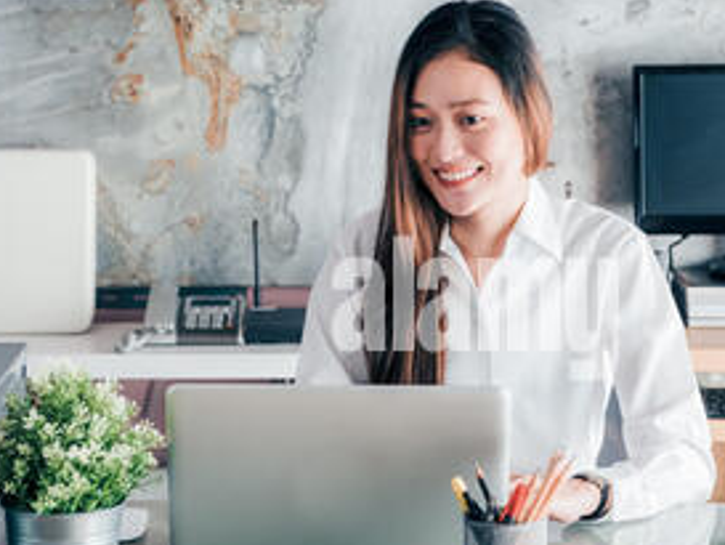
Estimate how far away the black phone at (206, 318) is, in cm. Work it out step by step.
Edge pixels: (175, 314), (245, 314)
Actual size parallel to the image plane ≈ 17.0 cm
Size in pixels = 245 - 175 = 70 px
Focal length ≈ 1400 px
Depth = focal length * actual size / size in pixels = 1400 * 17.0 / 70 = 340.0 cm
